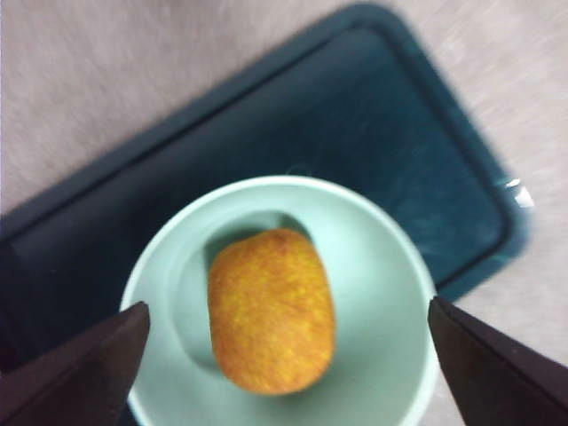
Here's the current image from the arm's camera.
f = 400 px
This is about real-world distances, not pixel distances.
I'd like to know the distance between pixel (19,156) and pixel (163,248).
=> 4 inches.
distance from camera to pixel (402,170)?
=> 9 inches.
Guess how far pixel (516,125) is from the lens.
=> 9 inches.
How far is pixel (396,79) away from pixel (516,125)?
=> 3 inches.
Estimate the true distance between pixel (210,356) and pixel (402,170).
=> 5 inches.
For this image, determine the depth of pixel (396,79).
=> 9 inches.
